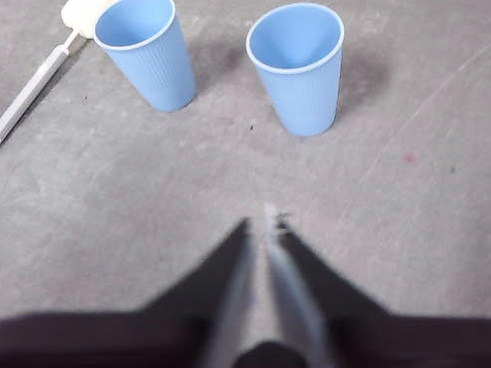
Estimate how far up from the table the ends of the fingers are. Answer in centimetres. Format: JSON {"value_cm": 23.5}
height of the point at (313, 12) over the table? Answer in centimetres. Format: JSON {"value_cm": 10.0}
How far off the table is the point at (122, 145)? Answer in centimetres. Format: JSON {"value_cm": 0.0}
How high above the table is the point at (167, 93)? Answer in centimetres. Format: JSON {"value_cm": 3.0}
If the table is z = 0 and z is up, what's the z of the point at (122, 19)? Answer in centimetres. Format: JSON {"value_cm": 9.0}
